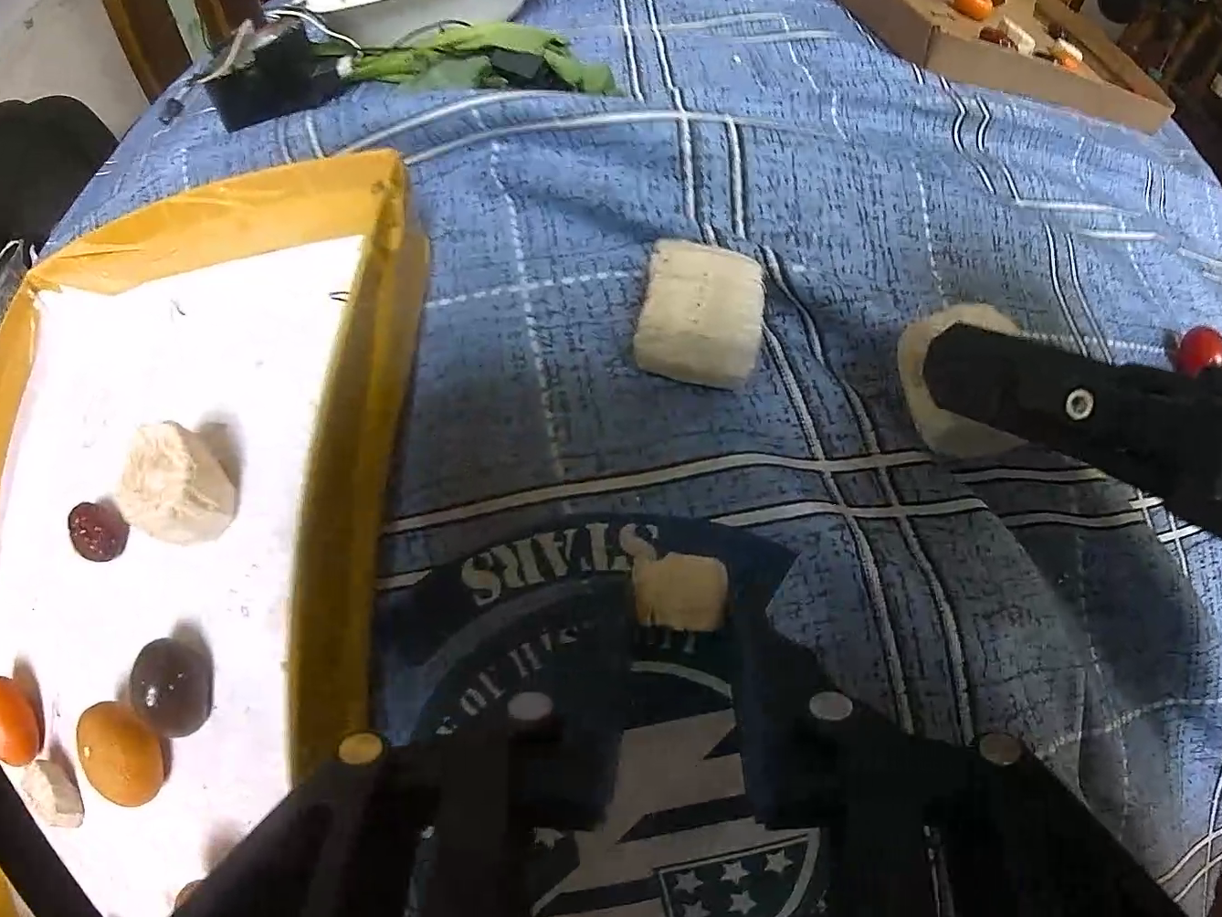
The small pale fruit chunk at <679, 590> or the bigger pale chunk at <699, 322>: which is more compact in the real world? small pale fruit chunk
The yellow tray at <380, 236> is the destination. Which way should the bigger pale chunk at <699, 322> be pushed: left or right? left
Along the camera's axes, how far is it from the yellow tray at <380, 236> to the small pale fruit chunk at <679, 590> in each of left/right, up/down and forward/back? Report lengths in cm. Positive means right and down and forward. 7.7, 8.5, -0.7
With the bigger pale chunk at <699, 322> as the reference, is the black box at <267, 75> to its left or right in the image? left
Regarding the picture, is the small pale fruit chunk at <679, 590> down or up from the bigger pale chunk at <699, 322>? down
